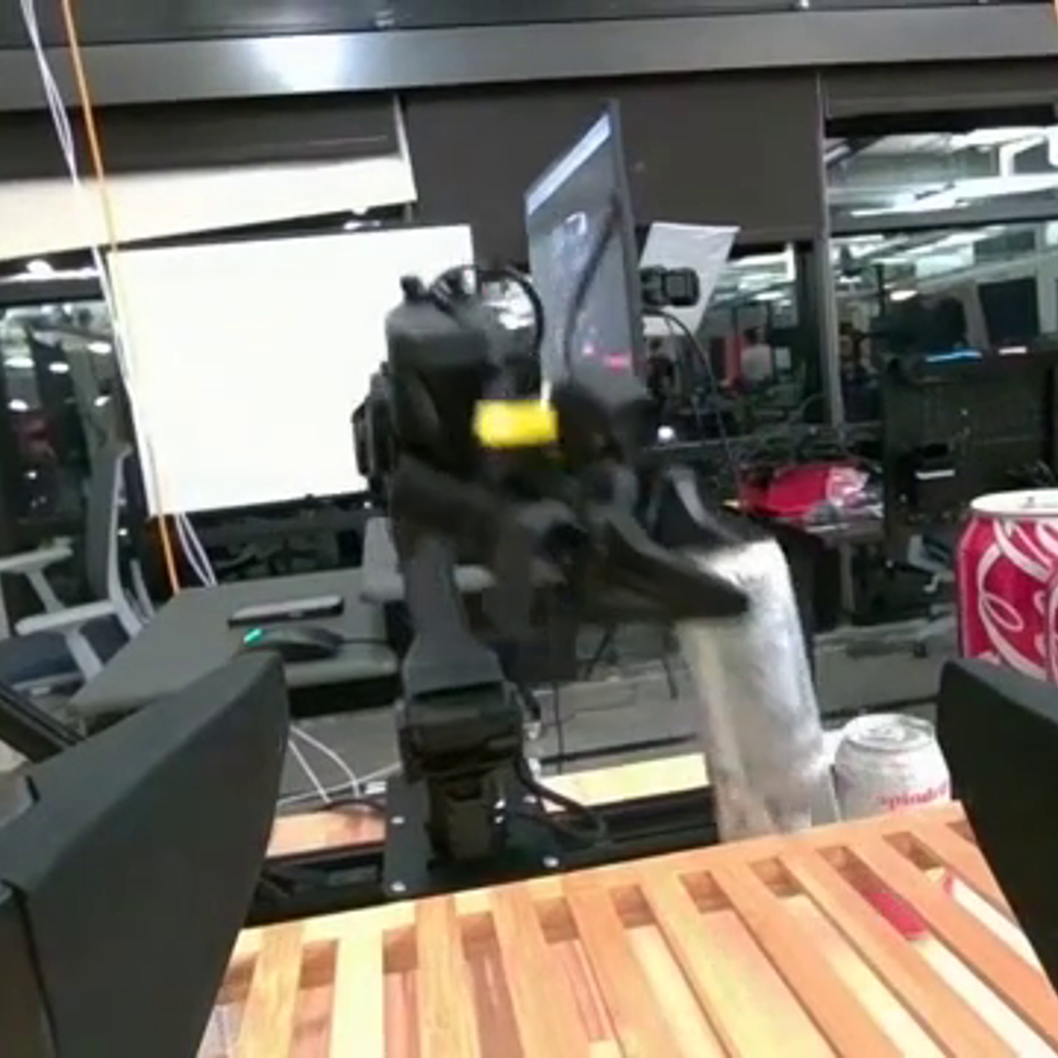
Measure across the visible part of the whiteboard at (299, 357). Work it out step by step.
Physical size: about 94.5 cm
Opposite edges: (290, 238), (311, 495)
Size in the image = sqrt((311 - 290)^2 + (495 - 238)^2) = 258 px
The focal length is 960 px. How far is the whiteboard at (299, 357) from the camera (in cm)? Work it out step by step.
Distance = focal length * physical size / size in the image = 960 * 94.5 / 258 = 351.6 cm
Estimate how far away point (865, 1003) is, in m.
0.274
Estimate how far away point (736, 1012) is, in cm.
27.6
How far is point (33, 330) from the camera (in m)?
3.563
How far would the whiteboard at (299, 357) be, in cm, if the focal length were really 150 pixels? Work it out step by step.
Distance = focal length * physical size / size in the image = 150 * 94.5 / 258 = 54.9 cm
